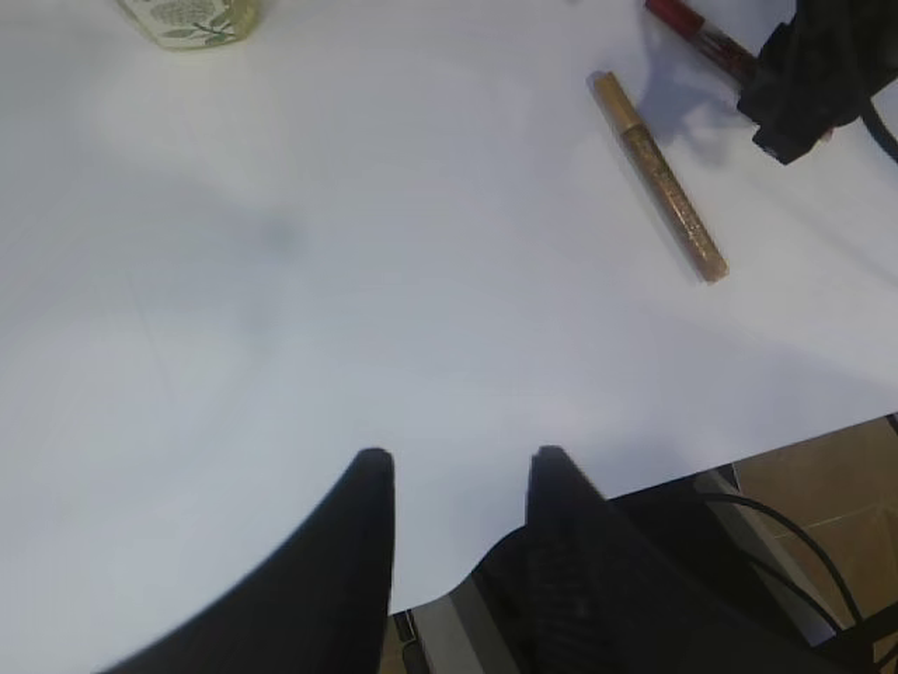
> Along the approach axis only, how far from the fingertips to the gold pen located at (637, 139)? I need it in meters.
0.285 m
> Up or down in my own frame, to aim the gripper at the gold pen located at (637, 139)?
up
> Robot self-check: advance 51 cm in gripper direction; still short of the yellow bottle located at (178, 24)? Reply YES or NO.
NO
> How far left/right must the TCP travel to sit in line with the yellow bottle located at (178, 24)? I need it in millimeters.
left: 132 mm
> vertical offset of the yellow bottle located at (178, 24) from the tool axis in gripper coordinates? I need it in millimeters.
up: 83 mm
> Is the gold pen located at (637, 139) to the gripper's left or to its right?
right
